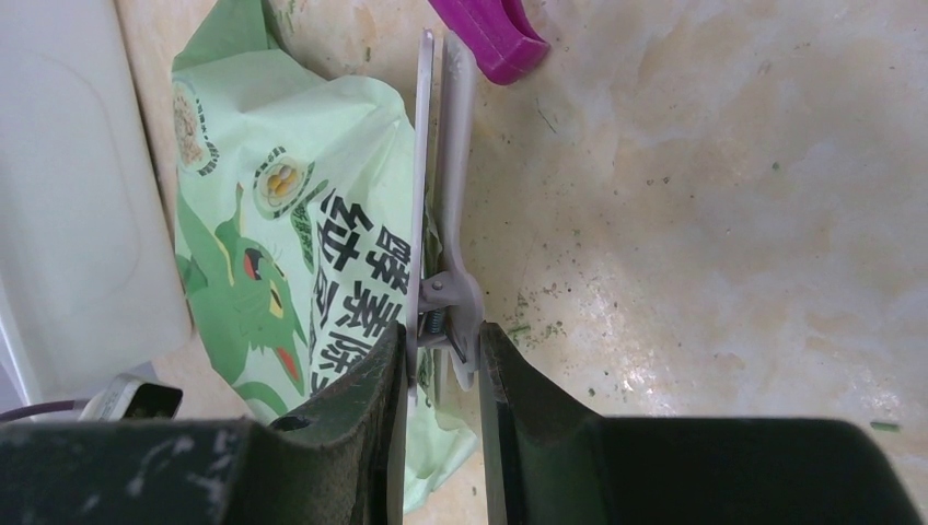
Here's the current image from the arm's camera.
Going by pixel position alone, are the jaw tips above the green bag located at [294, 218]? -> no
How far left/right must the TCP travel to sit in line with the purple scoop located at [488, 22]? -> 1.3 centimetres right
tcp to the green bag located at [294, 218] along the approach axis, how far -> about 8.2 centimetres
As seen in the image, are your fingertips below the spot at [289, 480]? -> no
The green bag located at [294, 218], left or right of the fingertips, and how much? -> 7.6 centimetres left
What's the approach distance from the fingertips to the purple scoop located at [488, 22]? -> about 8.7 centimetres
